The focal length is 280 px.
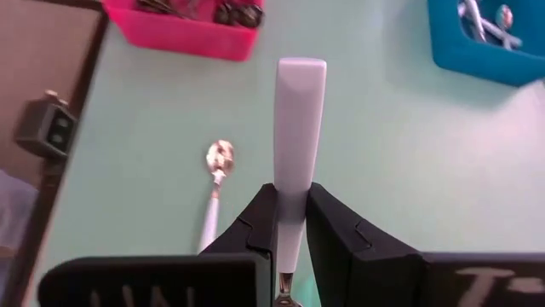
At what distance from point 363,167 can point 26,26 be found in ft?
1.52

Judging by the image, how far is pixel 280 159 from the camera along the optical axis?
0.09 metres

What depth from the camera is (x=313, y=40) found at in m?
0.42

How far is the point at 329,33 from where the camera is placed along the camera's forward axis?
0.43 meters

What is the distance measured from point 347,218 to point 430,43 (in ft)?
1.65

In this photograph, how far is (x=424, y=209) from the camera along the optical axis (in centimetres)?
34.5

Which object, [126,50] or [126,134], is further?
[126,50]

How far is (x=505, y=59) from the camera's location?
0.41 meters

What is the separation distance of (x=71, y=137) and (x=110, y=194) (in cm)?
7.9

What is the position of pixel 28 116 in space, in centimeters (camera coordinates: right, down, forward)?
(-22.8, -3.4, 25.8)

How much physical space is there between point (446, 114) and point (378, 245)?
0.43 metres

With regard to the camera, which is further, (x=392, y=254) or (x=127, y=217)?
(x=127, y=217)

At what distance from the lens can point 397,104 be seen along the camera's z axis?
0.40 m

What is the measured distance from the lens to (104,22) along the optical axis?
1.221 feet

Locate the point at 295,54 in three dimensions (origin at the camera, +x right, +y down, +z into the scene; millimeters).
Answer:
(34, -144, 405)

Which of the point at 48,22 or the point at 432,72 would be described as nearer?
the point at 48,22

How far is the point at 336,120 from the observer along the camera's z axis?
37.5cm
